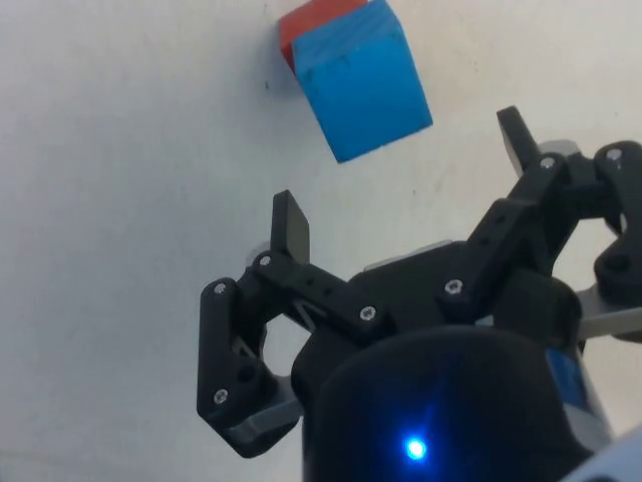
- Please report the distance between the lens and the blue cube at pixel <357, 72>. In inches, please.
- 10.2 inches
